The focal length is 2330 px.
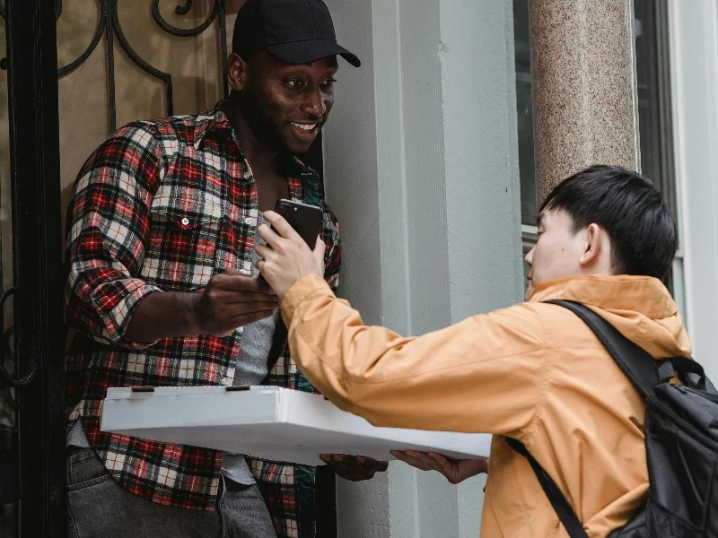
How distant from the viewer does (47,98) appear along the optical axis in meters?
6.72

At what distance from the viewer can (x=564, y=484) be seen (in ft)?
14.7

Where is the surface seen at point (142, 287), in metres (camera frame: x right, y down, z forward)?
(-0.55, 0.05, 5.93)

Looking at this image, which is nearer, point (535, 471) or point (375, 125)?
point (535, 471)

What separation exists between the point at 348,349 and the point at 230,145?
2618mm

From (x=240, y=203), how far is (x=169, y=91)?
48.1 inches

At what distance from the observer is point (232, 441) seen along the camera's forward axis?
5317mm

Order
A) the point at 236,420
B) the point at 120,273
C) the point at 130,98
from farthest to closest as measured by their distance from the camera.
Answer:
the point at 130,98, the point at 120,273, the point at 236,420

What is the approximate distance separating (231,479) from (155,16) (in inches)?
76.0

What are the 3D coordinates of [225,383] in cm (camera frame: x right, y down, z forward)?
(-37, 32, 648)

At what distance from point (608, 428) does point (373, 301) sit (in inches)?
128

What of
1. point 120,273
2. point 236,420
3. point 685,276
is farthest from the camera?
point 685,276

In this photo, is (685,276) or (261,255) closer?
(261,255)

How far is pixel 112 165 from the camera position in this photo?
6.35 meters

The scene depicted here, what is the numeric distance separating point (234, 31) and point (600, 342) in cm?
290

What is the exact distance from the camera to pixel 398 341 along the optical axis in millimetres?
4531

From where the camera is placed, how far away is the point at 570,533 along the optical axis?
14.5ft

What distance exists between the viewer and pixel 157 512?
627cm

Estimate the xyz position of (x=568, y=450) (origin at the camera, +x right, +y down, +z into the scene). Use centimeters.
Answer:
(40, 35, 445)

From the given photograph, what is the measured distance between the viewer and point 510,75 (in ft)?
27.9

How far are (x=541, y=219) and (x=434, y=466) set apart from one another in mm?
832

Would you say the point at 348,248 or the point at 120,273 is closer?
the point at 120,273

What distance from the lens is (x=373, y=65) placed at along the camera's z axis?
7.94 m
